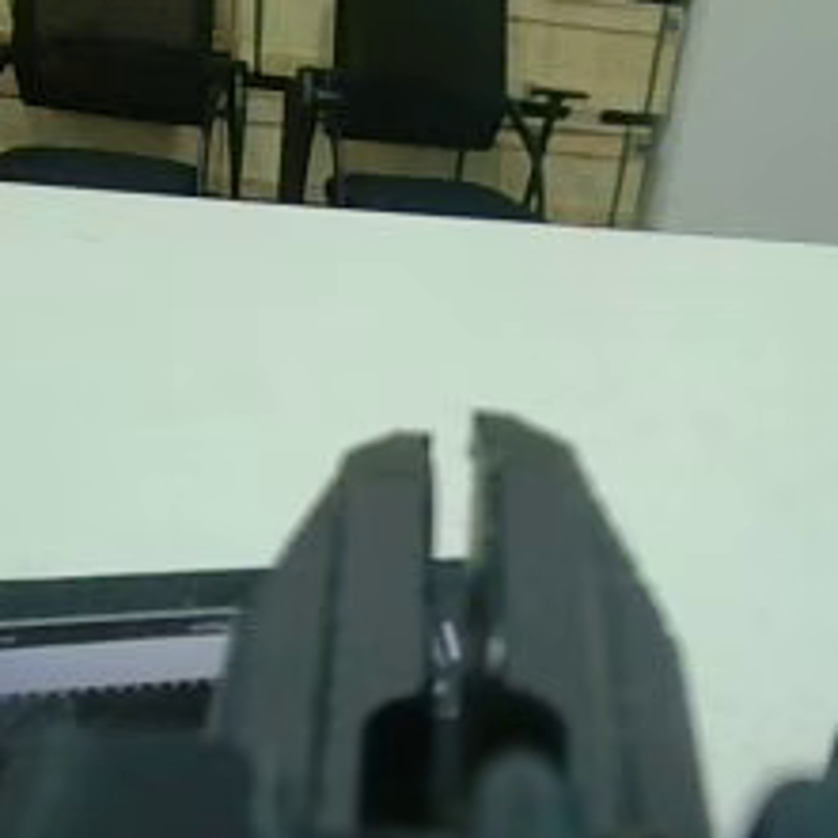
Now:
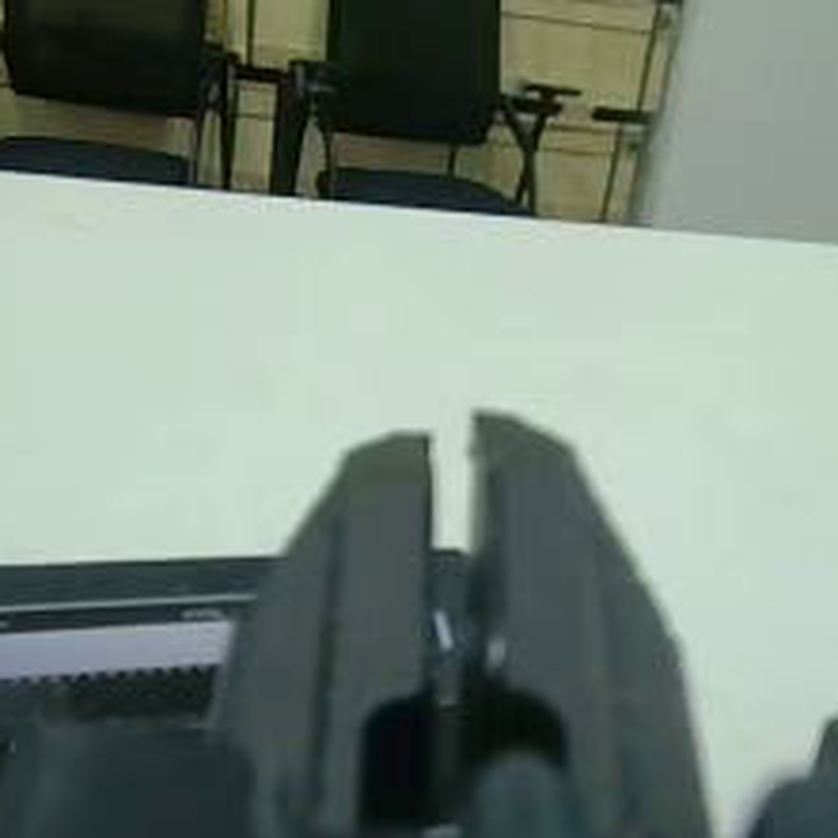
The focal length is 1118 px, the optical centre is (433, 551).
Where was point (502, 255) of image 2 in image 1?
[506, 260]
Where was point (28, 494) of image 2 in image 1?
[37, 507]
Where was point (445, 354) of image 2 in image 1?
[447, 358]
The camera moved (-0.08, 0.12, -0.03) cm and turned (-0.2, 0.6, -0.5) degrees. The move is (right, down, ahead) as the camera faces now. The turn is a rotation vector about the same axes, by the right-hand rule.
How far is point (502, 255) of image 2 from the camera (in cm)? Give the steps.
Match in image 1: (506, 260)
Lens distortion: small
Corrected for the turn = (506, 260) rotated by (0.2, -0.6, 0.5) degrees = (497, 257)
Disparity in x = 497 - 502 = -5 px, too small to triangulate
Estimated depth ≈ 58.6 cm
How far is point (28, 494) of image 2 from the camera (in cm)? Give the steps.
Match in image 1: (37, 507)
Lens distortion: small
Corrected for the turn = (37, 507) rotated by (0.2, -0.6, 0.5) degrees = (24, 499)
Disparity in y = 499 - 494 = 5 px, too small to triangulate
Estimated depth ≈ 27.9 cm
